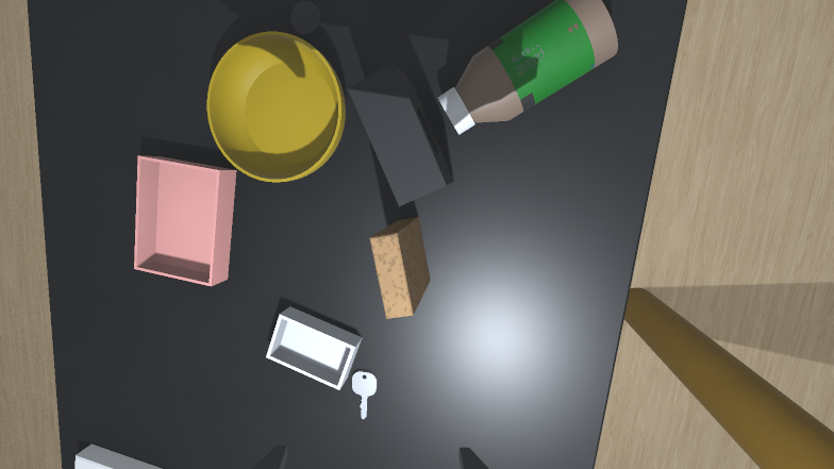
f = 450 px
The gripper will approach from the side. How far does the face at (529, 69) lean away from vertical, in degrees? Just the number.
76
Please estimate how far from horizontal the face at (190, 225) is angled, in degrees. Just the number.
0
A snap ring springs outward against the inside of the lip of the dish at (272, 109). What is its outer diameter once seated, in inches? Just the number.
4
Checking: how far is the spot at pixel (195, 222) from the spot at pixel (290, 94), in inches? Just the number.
6
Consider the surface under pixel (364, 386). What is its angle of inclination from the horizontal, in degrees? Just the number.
0
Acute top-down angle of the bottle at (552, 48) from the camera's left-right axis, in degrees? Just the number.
31
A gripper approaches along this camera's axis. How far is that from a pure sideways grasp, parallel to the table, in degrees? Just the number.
78
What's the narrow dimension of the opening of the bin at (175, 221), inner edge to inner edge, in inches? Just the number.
3
